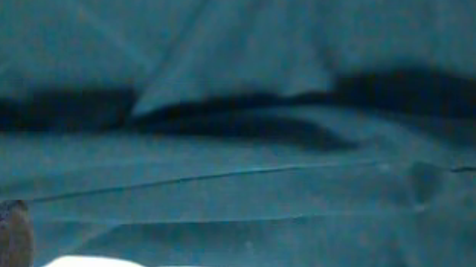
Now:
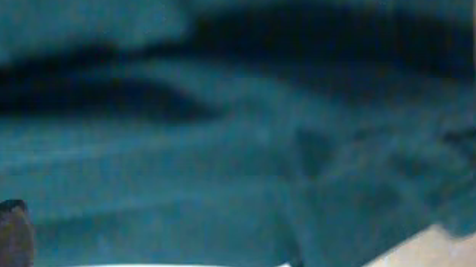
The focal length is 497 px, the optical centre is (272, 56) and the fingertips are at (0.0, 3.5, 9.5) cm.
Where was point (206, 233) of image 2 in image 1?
[333, 251]
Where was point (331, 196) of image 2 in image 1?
[438, 226]
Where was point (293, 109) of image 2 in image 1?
[410, 147]
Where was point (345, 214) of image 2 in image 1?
[449, 243]
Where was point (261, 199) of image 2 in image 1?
[380, 222]
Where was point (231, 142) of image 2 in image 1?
[359, 170]
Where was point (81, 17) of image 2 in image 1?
[257, 72]
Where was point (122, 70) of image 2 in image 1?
[283, 111]
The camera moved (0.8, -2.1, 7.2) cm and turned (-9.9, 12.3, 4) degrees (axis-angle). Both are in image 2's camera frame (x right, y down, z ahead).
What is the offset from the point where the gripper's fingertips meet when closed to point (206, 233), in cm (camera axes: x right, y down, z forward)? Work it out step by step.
Match in image 1: (333, 251)
Lens distortion: small
With the camera's turn undone = (333, 251) rotated by (9.9, -12.3, -4) degrees = (235, 156)
Disparity in y = 156 - 233 = -77 px
Pixels from centre = 156 - 56 = 100 px
Depth = (focal length * move down - pixels from centre * move ahead) / disparity = (497 * (-2.1) - 100 * 7.2) / (-77) = (-1043.7 - 720) / (-77) = -1763.7 / (-77) = 22.9 cm
Right of the camera = (x - centre x) * depth / focal length = (206 - 272) * 22.9 / 497 = -3.0 cm
Down from the camera = (y - centre y) * depth / focal length = (233 - 56) * 22.9 / 497 = 8.2 cm
From the fingertips = (right, down, depth) - fingertips = (-3.0, 8.2, 22.9) - (0.0, 3.5, 9.5) = (-3.0, 4.7, 13.4) cm
Would closing now pinch that exact spot? no
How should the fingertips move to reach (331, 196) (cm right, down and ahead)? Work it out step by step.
Match in image 1: (438, 226)
Lens distortion: small
With the camera's turn undone = (438, 226) rotated by (9.9, -12.3, -4) degrees = (329, 122)
Disparity in y = 122 - 196 = -74 px
Pixels from centre = 122 - 56 = 66 px
Depth = (focal length * move down - pixels from centre * move ahead) / disparity = (497 * (-2.1) - 66 * 7.2) / (-74) = (-1043.7 - 475.2) / (-74) = -1518.9 / (-74) = 20.5 cm
Right of the camera = (x - centre x) * depth / focal length = (331 - 272) * 20.5 / 497 = 2.4 cm
Down from the camera = (y - centre y) * depth / focal length = (196 - 56) * 20.5 / 497 = 5.8 cm
From the fingertips = (right, down, depth) - fingertips = (2.4, 5.8, 20.5) - (0.0, 3.5, 9.5) = (2.4, 2.3, 11.0) cm
Would closing now pinch that exact spot? no
